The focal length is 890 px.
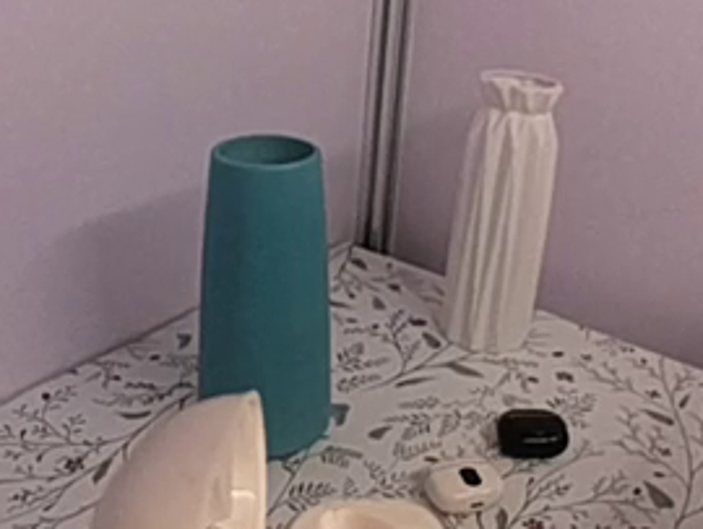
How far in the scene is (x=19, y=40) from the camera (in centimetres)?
57.9

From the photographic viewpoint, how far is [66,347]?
69.8 centimetres

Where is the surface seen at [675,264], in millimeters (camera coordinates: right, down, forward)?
(313, -1, 821)

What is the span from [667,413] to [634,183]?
0.767 ft

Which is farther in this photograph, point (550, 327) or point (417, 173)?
point (417, 173)

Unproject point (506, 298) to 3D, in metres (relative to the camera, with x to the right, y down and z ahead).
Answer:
(0.134, 0.029, 0.763)

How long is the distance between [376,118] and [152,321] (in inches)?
13.58

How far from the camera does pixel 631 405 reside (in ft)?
2.347

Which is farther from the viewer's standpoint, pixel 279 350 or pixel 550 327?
pixel 550 327

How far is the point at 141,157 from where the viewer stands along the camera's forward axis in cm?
71.1

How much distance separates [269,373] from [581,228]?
41.7 cm

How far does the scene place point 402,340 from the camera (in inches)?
31.16

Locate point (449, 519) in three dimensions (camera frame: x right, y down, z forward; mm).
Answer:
(65, 171, 576)

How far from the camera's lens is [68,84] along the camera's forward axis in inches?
24.74

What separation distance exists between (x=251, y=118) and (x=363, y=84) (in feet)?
0.576

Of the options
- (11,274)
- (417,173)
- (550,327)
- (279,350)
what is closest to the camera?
(279,350)

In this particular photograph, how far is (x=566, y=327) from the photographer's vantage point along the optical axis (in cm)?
84.1

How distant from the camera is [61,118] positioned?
631 mm

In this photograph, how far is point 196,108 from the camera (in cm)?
74.6

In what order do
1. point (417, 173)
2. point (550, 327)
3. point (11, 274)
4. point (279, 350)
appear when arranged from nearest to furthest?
point (279, 350)
point (11, 274)
point (550, 327)
point (417, 173)

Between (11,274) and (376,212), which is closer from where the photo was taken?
(11,274)

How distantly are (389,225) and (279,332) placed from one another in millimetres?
453
